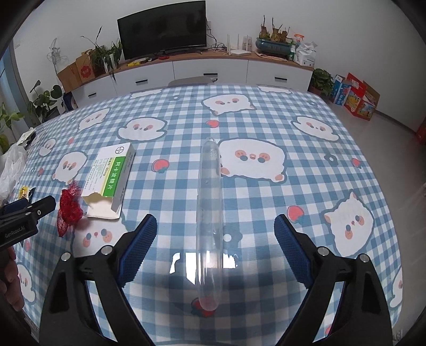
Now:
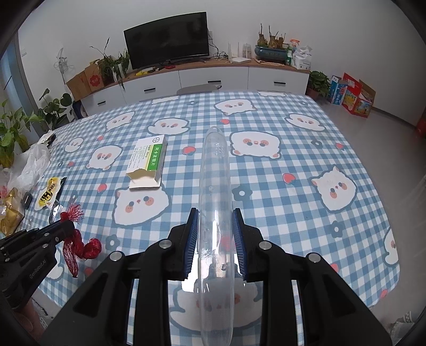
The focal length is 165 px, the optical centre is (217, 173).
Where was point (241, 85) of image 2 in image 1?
[238, 79]
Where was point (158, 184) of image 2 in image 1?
[118, 214]
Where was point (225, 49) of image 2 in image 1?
[224, 40]
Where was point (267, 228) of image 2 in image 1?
[259, 290]
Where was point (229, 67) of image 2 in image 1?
[227, 59]
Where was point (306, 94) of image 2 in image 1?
[311, 92]
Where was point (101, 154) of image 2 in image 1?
[67, 163]
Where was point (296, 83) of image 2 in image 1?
[298, 80]
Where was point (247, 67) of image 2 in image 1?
[247, 60]
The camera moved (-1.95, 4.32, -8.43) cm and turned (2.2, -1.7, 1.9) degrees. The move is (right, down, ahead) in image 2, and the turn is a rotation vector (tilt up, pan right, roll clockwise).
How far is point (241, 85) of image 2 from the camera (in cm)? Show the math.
In image 1: (238, 79)
Lens distortion: too large to triangulate
Depth ≈ 124.5 cm
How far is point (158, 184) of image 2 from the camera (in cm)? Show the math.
In image 1: (118, 214)
Lens distortion: too large to triangulate
Depth ≈ 25.8 cm
